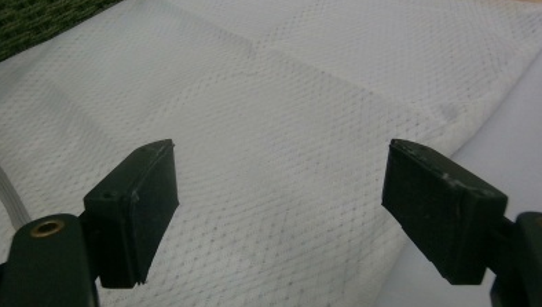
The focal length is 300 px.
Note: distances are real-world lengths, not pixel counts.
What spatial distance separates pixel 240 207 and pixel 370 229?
0.076 meters

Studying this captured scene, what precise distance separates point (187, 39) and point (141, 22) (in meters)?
0.072

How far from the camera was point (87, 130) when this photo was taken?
0.771 ft

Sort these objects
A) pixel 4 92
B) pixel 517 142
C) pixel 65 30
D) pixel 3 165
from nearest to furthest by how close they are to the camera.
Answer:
pixel 517 142
pixel 3 165
pixel 4 92
pixel 65 30

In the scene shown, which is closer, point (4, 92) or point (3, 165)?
point (3, 165)

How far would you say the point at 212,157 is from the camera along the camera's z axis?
208 mm

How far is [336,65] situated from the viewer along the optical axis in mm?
252

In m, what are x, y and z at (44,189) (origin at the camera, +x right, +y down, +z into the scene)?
(-0.159, 0.025, 0.205)

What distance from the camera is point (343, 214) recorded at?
0.176m

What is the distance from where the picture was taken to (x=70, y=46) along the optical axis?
307 millimetres

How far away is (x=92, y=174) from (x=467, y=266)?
22.1 centimetres

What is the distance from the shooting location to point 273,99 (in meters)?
0.236

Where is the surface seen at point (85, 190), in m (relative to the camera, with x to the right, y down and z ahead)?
(-0.127, 0.025, 0.201)

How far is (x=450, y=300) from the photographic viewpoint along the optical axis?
5.79 inches

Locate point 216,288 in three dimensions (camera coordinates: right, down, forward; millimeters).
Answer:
(-28, 70, 156)

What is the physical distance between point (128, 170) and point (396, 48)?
0.249 metres

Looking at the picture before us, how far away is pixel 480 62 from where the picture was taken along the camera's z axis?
0.239m

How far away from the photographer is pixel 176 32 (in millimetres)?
307

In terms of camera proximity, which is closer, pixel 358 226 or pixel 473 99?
pixel 358 226

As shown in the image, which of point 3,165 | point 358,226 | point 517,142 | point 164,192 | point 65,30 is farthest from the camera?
point 65,30

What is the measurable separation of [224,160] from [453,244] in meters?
0.153

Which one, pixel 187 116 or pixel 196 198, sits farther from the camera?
pixel 187 116

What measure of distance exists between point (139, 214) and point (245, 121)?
15.7 cm
